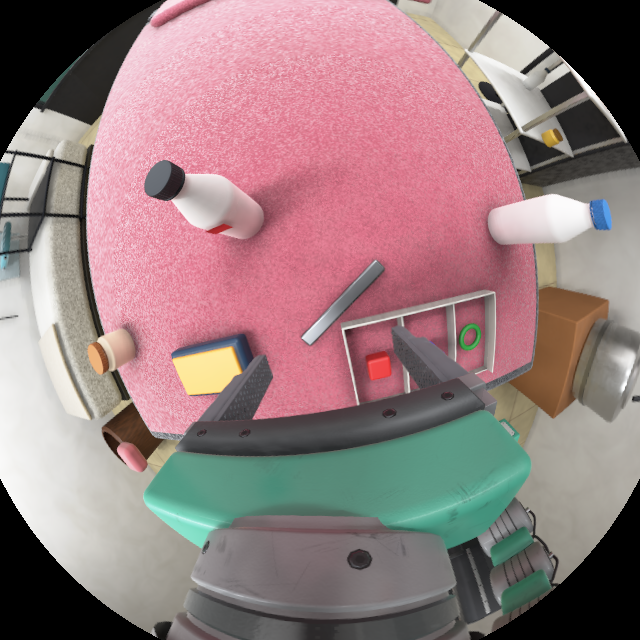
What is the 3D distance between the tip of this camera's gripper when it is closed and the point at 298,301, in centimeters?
14.5

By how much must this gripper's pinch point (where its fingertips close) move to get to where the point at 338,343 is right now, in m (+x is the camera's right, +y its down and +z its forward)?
(0.020, 0.006, 0.140)

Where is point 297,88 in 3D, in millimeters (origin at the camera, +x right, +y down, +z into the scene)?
(-39, -406, 218)

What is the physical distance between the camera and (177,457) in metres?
0.053

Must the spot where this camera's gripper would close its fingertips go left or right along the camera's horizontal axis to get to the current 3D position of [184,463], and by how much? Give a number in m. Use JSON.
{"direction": "left", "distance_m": 0.054}

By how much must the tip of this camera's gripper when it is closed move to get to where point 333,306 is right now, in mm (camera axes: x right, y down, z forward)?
(11, -49, 119)

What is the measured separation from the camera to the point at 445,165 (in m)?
0.245

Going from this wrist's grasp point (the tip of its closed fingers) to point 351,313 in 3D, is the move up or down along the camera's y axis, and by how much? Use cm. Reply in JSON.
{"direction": "up", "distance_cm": 3.9}

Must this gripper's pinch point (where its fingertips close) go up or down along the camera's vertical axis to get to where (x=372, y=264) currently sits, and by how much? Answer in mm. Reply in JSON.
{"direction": "up", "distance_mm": 107}

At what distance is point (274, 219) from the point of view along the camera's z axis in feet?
0.928

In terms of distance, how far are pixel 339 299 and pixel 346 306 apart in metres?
0.014

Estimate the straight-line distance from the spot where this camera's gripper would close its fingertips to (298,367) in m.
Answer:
0.165

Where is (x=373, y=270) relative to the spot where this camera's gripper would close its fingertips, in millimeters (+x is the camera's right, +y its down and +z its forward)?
(66, -98, 104)

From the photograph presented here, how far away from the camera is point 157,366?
355 millimetres

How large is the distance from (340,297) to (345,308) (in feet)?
0.056

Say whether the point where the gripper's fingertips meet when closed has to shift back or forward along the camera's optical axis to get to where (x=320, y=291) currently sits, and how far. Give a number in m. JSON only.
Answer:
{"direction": "forward", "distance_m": 0.122}

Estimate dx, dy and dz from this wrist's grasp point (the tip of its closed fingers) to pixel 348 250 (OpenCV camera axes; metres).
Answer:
(0.032, -0.127, 0.107)

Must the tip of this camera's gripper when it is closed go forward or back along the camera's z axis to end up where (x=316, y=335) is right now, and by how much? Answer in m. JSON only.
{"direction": "forward", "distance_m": 0.130}

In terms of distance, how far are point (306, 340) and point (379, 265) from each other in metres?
0.151

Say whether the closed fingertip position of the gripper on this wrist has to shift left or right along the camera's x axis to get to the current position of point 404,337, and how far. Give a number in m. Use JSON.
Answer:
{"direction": "right", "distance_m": 0.052}
